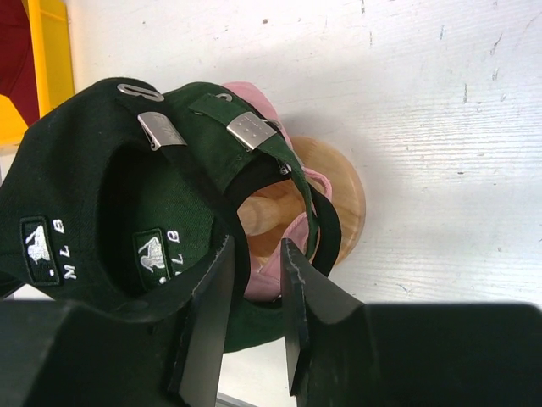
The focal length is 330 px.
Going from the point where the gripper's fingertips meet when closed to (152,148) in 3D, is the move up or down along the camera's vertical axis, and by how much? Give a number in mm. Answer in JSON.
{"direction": "up", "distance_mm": 44}

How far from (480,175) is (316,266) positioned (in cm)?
19.6

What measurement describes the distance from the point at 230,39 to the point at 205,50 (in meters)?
0.041

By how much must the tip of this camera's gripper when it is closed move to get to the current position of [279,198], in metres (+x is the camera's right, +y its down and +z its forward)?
(0.013, -0.024, 0.115)

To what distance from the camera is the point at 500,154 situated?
279mm

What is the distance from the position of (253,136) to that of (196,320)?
11.4cm

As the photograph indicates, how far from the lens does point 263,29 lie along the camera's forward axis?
381 mm

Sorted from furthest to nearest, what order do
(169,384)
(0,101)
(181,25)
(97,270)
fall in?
(0,101), (181,25), (97,270), (169,384)

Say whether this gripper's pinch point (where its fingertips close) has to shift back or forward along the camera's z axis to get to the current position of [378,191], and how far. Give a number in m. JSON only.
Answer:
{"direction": "forward", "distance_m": 0.183}

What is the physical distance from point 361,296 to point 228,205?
24.9 centimetres

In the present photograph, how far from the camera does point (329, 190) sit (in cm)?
19.4

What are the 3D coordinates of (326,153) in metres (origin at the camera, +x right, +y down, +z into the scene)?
(0.057, -0.057, 0.343)

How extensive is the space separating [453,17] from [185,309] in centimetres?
33.8

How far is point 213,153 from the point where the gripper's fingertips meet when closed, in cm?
5.2

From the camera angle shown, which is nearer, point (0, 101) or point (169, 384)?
point (169, 384)

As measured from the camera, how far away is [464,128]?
0.291 meters

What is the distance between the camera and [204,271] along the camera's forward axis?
0.101 metres

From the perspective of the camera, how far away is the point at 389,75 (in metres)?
0.317

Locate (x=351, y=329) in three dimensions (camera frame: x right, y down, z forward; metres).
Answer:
(0.009, 0.013, 0.036)

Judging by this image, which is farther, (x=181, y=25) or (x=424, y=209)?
(x=181, y=25)

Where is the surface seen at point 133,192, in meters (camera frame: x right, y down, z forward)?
(-0.064, -0.007, 0.153)

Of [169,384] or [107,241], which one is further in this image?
[107,241]

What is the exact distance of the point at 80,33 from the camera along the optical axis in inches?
21.81

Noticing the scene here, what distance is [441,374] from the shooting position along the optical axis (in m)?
0.029

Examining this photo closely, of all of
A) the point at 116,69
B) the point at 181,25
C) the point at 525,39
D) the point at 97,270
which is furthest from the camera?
the point at 116,69

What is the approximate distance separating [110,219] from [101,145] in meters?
0.033

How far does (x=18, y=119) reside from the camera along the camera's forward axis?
2.232ft
